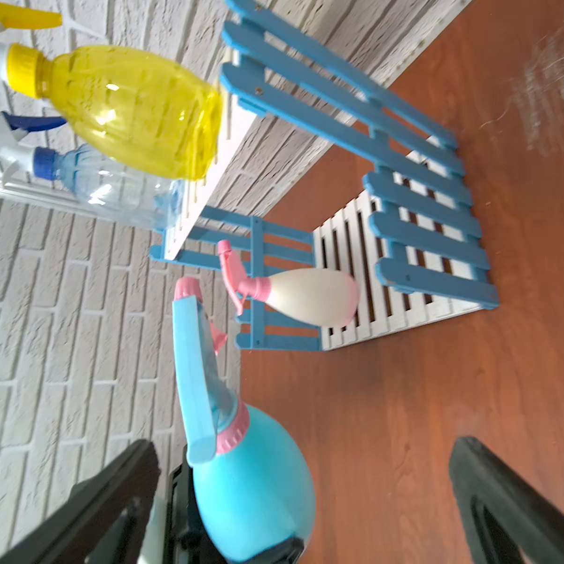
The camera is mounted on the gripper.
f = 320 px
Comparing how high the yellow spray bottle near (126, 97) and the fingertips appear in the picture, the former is higher.
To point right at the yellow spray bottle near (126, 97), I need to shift 137mm left and 94mm up.
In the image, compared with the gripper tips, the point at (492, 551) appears lower.
